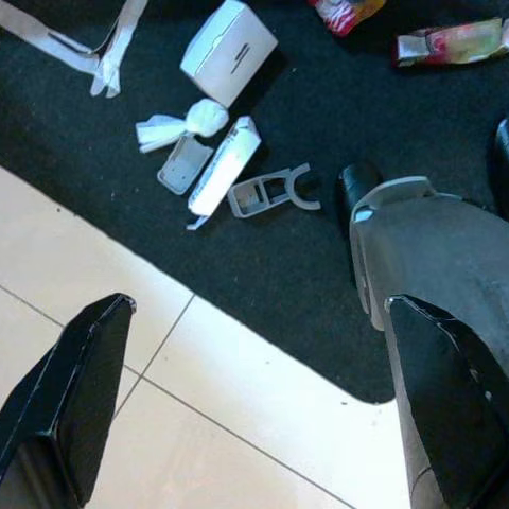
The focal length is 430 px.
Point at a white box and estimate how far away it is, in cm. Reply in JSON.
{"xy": [228, 45], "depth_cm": 51.0}
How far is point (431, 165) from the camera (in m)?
0.583
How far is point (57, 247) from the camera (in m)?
0.669
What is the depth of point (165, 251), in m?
0.651
